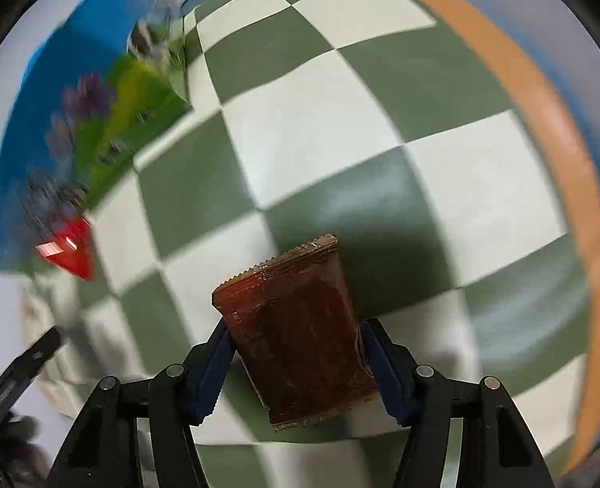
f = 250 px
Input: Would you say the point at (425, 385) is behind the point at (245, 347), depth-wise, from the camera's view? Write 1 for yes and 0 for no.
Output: 0
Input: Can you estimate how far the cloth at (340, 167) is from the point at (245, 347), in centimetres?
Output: 9.8
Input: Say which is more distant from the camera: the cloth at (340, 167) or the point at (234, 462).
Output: point at (234, 462)
